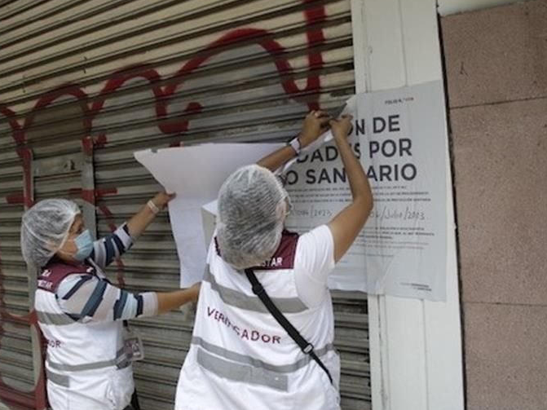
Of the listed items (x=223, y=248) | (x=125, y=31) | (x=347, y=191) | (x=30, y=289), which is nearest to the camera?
(x=223, y=248)

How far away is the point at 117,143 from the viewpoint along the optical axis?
3.47m

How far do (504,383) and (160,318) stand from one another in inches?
78.6

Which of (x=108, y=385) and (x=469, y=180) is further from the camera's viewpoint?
(x=108, y=385)

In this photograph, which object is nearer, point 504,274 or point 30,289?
point 504,274

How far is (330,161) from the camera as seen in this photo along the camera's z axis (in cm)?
250

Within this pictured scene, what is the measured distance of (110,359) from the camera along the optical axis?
100 inches

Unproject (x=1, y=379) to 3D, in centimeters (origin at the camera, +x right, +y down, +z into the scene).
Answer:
(-223, 143, 444)

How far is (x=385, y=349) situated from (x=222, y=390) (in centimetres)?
78

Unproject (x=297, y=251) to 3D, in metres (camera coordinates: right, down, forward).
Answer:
(0.09, 0.16, 1.92)

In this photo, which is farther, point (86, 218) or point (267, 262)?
point (86, 218)

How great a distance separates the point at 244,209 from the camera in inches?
72.6

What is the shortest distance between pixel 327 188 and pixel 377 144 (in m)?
0.31

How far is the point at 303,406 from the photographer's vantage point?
193 cm

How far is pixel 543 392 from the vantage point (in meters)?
2.02

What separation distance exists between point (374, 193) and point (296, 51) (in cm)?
79

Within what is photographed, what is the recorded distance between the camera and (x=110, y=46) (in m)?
3.46

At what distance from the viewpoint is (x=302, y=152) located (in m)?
2.33

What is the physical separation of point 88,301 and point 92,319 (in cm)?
11

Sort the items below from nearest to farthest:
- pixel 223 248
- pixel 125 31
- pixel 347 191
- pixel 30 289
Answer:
pixel 223 248 < pixel 347 191 < pixel 125 31 < pixel 30 289

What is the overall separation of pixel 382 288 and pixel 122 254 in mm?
1559

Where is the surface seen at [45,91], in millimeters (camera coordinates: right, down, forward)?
(-1617, -801, 3907)

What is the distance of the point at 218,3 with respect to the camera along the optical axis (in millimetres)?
2900
